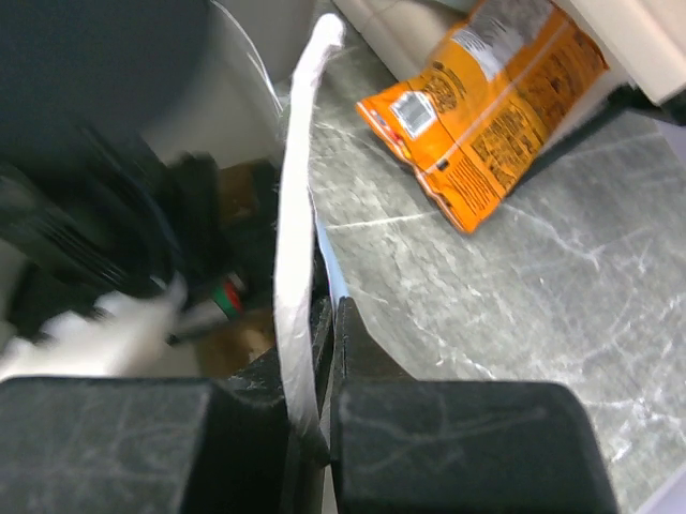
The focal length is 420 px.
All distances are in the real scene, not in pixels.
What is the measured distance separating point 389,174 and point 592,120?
0.681ft

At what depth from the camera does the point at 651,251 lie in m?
0.514

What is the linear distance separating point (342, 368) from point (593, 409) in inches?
19.28

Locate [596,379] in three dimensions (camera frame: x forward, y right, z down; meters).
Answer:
(0.471, 0.277, 0.141)

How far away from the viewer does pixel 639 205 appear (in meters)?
0.521

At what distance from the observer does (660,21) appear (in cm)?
25.8

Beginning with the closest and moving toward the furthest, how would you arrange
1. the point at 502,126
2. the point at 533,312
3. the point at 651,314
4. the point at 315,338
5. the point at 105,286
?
the point at 315,338 < the point at 105,286 < the point at 502,126 < the point at 533,312 < the point at 651,314

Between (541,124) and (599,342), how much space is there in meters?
0.254

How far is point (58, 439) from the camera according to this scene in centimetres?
3.2

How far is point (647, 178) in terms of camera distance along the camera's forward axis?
1.739ft

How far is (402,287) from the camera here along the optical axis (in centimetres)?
43.8

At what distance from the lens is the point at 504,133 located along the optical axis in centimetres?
43.3

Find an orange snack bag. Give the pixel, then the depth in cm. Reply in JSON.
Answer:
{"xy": [482, 108], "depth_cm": 42.1}

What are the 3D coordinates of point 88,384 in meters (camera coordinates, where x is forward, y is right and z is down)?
(0.035, -0.022, 0.011)

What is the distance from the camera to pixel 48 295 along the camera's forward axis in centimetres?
15.2

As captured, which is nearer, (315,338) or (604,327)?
(315,338)

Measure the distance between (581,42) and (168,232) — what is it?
0.507 m

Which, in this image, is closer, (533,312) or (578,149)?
(533,312)
